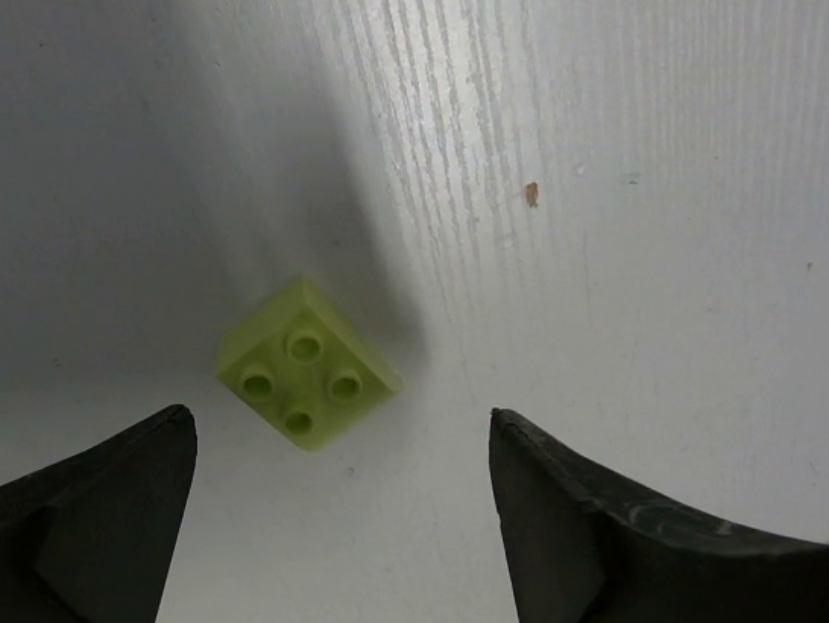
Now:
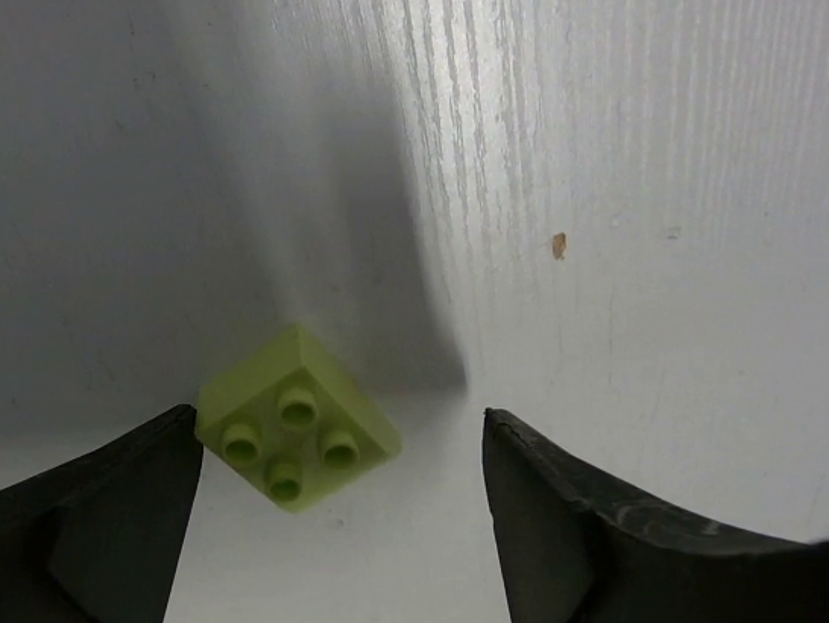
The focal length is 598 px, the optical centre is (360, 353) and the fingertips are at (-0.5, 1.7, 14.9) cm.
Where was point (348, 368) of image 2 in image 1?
[347, 313]
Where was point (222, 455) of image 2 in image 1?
[239, 392]
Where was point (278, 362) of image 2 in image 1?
[286, 305]
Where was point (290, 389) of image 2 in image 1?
[297, 328]
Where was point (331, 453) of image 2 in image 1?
[338, 385]
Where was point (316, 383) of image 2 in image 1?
[320, 322]
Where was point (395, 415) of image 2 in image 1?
[393, 359]
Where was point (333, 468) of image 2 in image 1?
[341, 400]
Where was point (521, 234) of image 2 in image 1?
[497, 185]
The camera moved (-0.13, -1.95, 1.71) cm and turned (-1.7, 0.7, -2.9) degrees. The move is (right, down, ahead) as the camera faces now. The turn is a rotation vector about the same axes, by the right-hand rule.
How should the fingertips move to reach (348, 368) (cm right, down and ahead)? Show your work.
In image 1: (347, 313)
Lens distortion: small
Without the rotation = (347, 313) rotated by (1.7, -0.7, 2.9) degrees = (342, 294)
Disparity in y = 294 - 368 = -74 px
Pixels from centre = 294 - 353 = -59 px
Depth = (focal length * move down - pixels from centre * move ahead) / disparity = (598 * (-1.95) - (-59) * 1.71) / (-74) = (-1166.1 - (-100.89)) / (-74) = -1065.21 / (-74) = 14.4 cm
Right of the camera = (x - centre x) * depth / focal length = (348 - 360) * 14.4 / 598 = -0.3 cm
Down from the camera = (y - centre y) * depth / focal length = (368 - 353) * 14.4 / 598 = 0.4 cm
Offset = (right, down, depth) - fingertips = (-0.3, 0.4, 14.4) - (-0.5, 1.7, 14.9) = (0.2, -1.3, -0.5) cm
Between the fingers? maybe
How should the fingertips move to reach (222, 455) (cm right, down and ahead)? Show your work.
In image 1: (239, 392)
Lens distortion: small
Without the rotation = (239, 392) rotated by (1.7, -0.7, 2.9) degrees = (230, 368)
Disparity in y = 368 - 455 = -87 px
Pixels from centre = 368 - 353 = 15 px
Depth = (focal length * move down - pixels from centre * move ahead) / disparity = (598 * (-1.95) - 15 * 1.71) / (-87) = (-1166.1 - 25.65) / (-87) = -1191.75 / (-87) = 13.7 cm
Right of the camera = (x - centre x) * depth / focal length = (222 - 360) * 13.7 / 598 = -3.2 cm
Down from the camera = (y - centre y) * depth / focal length = (455 - 353) * 13.7 / 598 = 2.3 cm
Offset = (right, down, depth) - fingertips = (-3.2, 2.3, 13.7) - (-0.5, 1.7, 14.9) = (-2.7, 0.6, -1.2) cm
Between the fingers? maybe
